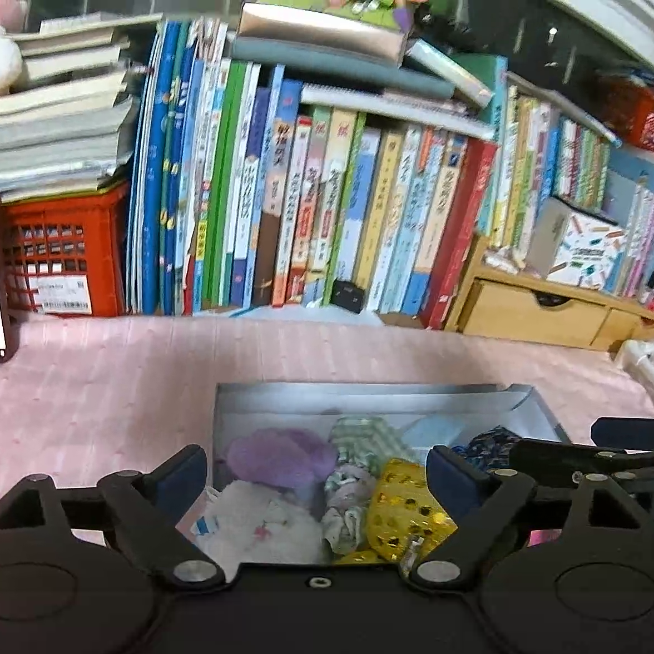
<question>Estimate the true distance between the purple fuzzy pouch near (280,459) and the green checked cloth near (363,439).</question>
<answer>Just about 5.5 cm.</answer>
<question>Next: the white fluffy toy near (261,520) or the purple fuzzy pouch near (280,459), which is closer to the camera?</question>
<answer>The white fluffy toy is closer to the camera.</answer>
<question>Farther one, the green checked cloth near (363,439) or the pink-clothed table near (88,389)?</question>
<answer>the pink-clothed table</answer>
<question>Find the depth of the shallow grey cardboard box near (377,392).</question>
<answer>Estimated at 33.5 cm.</answer>
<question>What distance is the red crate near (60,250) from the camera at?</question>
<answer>32.9 cm.</answer>
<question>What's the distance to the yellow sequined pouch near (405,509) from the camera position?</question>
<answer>It's 19.4 cm away.</answer>
